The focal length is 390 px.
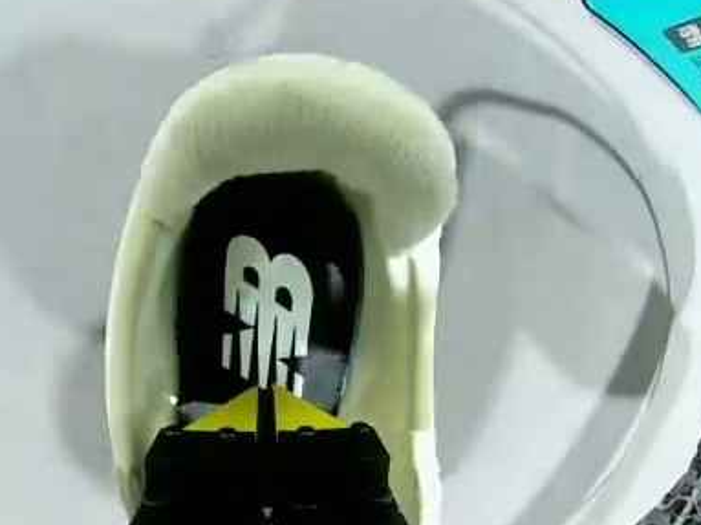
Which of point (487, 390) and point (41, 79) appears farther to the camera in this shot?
point (487, 390)

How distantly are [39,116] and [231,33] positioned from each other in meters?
0.094

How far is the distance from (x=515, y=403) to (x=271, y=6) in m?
0.256

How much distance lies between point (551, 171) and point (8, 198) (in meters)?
0.288

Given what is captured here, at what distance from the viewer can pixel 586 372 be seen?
244 mm

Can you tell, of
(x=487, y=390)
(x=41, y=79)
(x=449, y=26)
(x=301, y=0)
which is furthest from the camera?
(x=487, y=390)

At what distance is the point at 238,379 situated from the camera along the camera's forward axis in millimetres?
118

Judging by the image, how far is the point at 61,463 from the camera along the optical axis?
131 millimetres

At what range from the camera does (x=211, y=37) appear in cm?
14.1

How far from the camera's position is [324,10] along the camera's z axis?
15.7cm

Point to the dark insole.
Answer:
[268,295]

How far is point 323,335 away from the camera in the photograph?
125 millimetres

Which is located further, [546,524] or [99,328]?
[546,524]

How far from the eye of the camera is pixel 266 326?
11.9 cm

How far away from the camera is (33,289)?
0.124m

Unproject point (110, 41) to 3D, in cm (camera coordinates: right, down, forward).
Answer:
(-10.0, -9.8, 12.5)

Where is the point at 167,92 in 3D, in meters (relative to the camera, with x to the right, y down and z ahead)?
(-0.073, -0.072, 0.137)

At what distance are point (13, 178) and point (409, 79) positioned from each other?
0.622ft
